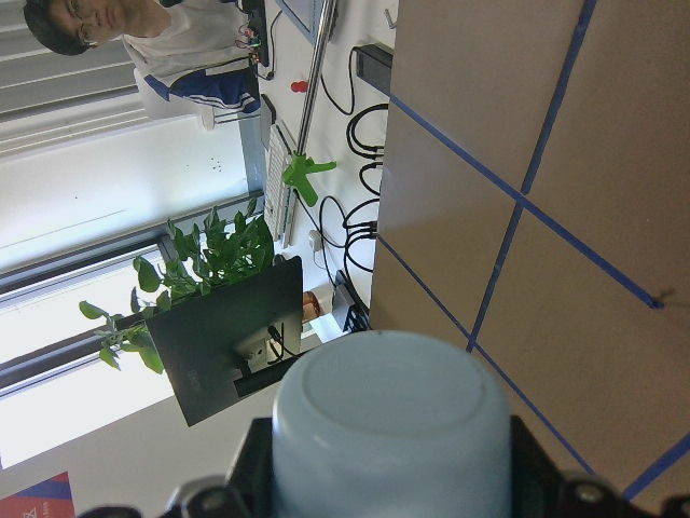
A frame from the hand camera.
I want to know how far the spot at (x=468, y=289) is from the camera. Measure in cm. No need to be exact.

64 centimetres

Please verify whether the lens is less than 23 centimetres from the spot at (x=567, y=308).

no

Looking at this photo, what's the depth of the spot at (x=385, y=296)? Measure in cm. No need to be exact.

87 centimetres

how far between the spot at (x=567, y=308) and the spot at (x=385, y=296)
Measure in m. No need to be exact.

0.40 metres

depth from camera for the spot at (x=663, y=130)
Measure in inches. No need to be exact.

14 inches

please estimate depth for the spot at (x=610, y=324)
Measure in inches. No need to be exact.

18 inches

